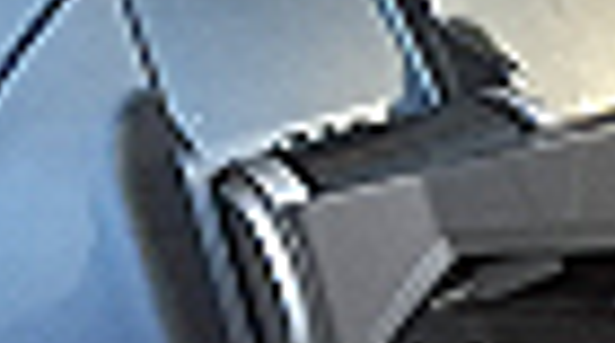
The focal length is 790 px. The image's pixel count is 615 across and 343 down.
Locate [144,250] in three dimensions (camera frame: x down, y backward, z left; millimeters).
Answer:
(39, -393, 80)

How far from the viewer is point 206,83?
1.515 feet

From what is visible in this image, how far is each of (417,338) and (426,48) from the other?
21.5 centimetres

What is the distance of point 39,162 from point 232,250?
10.3 cm

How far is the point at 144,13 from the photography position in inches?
17.97

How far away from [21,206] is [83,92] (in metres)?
0.067

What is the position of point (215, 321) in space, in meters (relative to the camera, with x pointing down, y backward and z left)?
(0.076, -0.399, 0.046)

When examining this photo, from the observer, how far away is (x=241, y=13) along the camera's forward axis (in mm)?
479

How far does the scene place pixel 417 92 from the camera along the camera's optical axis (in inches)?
20.05

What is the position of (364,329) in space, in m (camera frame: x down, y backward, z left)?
(0.069, -0.342, -0.025)

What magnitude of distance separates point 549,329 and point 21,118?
26.4cm

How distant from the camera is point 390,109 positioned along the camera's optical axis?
49.9 cm

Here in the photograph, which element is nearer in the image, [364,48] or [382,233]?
[382,233]

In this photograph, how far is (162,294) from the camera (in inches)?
15.45

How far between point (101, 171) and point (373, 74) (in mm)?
190

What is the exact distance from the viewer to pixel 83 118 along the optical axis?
1.312ft

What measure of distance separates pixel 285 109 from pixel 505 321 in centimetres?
20.0

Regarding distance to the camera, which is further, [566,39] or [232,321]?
[566,39]

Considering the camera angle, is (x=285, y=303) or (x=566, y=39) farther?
(x=566, y=39)

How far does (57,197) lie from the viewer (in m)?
0.383

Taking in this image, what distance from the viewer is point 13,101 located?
39.1 centimetres
